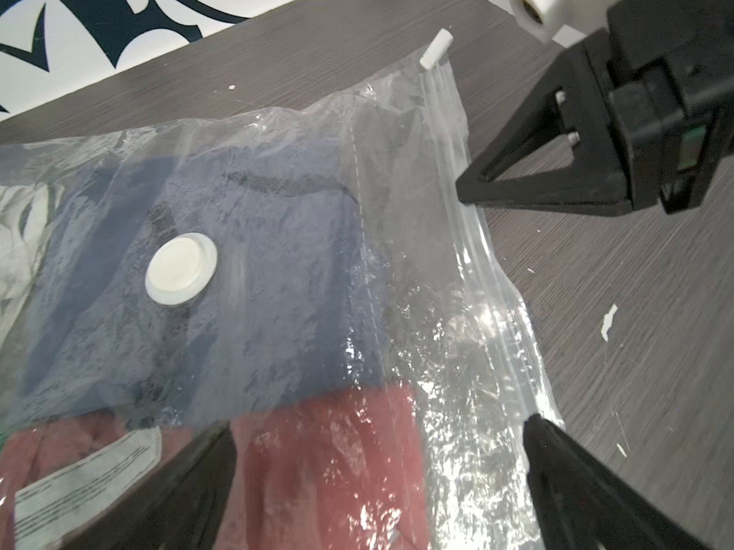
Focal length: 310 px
1. Let me know the depth of the spot at pixel (582, 495).
7.3 cm
2. Depth to the spot at pixel (120, 498), please.
19.3 cm
3. Of the spot at pixel (119, 440) and the spot at pixel (351, 65), is the latter farther from the camera?
yes
4. Compute the depth of the spot at pixel (680, 99) in camera coordinates.
9.2 cm
